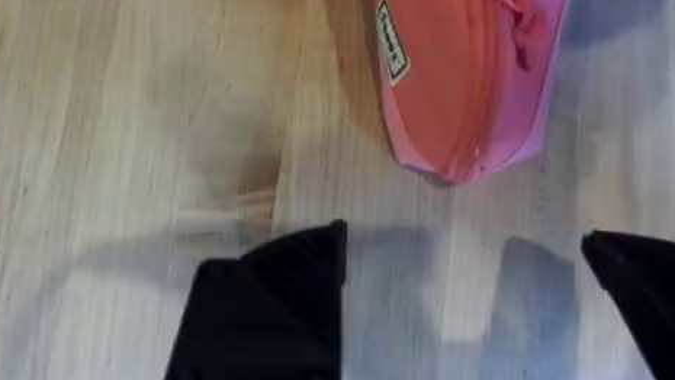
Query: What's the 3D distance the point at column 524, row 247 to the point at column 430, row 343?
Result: 7.1 cm
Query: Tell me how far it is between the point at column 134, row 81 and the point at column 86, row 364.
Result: 13.8 cm
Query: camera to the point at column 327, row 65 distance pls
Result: 28.0 cm
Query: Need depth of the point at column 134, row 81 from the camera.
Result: 26.9 cm
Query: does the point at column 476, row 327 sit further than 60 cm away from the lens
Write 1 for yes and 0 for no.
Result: 0
